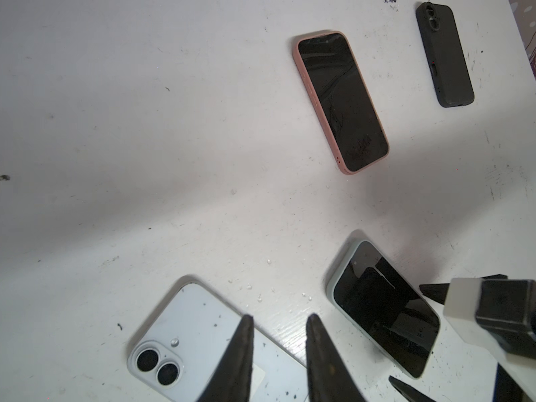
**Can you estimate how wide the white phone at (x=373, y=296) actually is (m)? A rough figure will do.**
0.08

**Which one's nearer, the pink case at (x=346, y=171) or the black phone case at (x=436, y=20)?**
pink case

